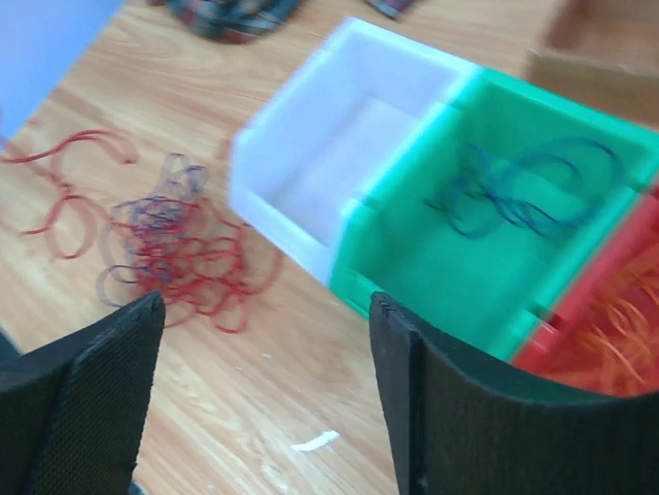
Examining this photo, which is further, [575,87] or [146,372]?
[575,87]

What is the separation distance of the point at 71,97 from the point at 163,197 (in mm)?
251

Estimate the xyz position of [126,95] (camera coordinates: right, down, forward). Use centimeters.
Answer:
(-25.2, -18.8, 52.2)

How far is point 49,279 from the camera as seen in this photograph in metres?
0.437

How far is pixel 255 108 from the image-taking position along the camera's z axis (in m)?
0.457

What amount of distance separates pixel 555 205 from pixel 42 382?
0.347 m

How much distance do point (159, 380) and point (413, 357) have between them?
0.321 m

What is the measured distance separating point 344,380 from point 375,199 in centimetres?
13.5

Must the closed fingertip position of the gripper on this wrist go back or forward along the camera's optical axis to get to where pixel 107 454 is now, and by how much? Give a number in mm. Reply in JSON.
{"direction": "back", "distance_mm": 52}

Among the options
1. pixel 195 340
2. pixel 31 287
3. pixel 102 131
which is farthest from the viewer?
pixel 102 131

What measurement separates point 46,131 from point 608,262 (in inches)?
23.96

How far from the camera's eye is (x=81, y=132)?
51.7 cm

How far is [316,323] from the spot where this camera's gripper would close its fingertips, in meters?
0.206

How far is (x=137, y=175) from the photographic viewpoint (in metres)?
0.463

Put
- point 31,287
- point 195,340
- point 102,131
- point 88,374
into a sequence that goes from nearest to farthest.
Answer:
point 88,374, point 195,340, point 31,287, point 102,131

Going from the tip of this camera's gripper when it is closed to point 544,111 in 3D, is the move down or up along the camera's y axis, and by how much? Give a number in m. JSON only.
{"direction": "up", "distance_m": 0.104}

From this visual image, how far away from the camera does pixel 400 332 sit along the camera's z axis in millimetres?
112

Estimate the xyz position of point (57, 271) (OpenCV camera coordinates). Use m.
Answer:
(-0.288, 0.026, 0.439)

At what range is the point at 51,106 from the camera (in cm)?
55.5

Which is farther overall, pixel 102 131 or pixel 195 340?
pixel 102 131

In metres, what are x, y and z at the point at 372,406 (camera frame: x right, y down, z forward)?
(0.029, 0.112, 0.316)

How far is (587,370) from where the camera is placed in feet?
0.862

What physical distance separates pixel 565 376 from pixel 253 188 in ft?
0.853

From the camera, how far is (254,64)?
1.585 ft

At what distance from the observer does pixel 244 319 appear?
36.6 cm

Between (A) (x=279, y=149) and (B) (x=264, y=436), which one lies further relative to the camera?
(A) (x=279, y=149)

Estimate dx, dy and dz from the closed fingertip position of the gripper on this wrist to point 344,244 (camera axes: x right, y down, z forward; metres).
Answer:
(0.030, -0.020, 0.150)
